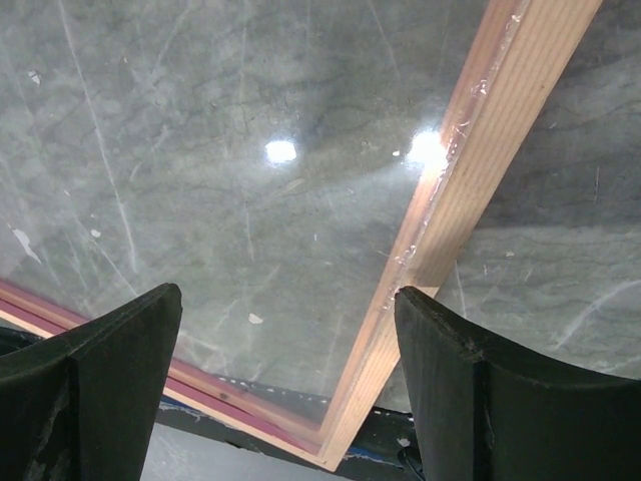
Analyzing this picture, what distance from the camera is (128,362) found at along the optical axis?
103 millimetres

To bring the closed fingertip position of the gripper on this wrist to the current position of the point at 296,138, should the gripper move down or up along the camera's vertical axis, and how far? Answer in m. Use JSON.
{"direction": "up", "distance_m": 0.055}

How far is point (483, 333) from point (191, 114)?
132 mm

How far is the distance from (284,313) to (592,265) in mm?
144

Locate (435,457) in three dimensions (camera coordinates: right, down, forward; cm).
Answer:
(2.8, 5.2, 10.5)

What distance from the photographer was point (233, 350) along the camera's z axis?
286 millimetres

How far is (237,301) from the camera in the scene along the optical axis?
24.5cm

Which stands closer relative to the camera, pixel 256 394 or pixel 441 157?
pixel 441 157

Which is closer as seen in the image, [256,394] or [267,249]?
[267,249]

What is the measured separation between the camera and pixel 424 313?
0.115 meters

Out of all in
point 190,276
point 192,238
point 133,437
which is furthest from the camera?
point 190,276

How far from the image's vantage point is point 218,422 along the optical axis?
0.372 meters

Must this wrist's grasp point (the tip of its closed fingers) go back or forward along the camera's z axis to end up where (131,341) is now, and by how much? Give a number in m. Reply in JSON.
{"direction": "back", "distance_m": 0.044}

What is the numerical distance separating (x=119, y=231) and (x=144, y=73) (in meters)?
0.108

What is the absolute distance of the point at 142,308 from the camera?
115mm

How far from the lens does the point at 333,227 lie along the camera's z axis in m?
0.183

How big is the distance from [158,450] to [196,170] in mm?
467

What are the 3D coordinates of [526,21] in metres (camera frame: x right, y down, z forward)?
(0.049, -0.052, 0.104)

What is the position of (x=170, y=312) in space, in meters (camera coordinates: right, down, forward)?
(-0.048, 0.023, 0.136)

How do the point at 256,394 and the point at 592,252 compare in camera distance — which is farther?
the point at 256,394

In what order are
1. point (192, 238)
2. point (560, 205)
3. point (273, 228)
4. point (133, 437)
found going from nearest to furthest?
point (133, 437)
point (560, 205)
point (273, 228)
point (192, 238)

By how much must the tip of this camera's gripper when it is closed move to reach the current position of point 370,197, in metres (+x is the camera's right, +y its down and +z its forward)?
(0.030, -0.034, 0.017)

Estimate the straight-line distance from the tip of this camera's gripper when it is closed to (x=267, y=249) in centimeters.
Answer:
6.0

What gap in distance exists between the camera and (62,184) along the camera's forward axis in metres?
0.231

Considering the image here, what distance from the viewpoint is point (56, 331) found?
0.347 m

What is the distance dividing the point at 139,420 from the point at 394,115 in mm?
116

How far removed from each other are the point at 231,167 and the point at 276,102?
4.0 centimetres
